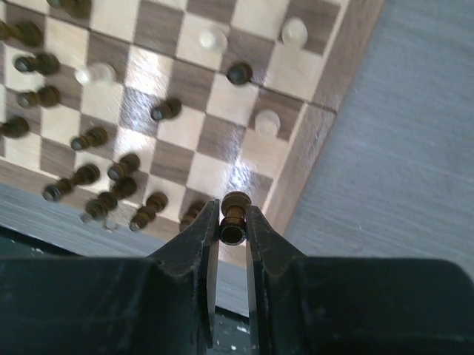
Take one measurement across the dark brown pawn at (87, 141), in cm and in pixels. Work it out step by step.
Actual size ≈ 2.7 cm
Endpoints: (73, 148), (106, 132)
Apparent size = √((106 - 73)² + (148 - 132)²) = 37 px
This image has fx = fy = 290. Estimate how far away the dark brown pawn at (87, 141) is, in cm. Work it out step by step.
Distance from the camera = focal length · actual size / apparent size = 290 · 2.7 / 37 = 21.2 cm
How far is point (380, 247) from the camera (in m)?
0.25
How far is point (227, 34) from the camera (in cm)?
18.4
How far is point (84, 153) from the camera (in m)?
0.23
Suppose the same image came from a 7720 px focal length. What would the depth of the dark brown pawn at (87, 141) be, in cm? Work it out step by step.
Distance from the camera = focal length · actual size / apparent size = 7720 · 2.7 / 37 = 563.4 cm
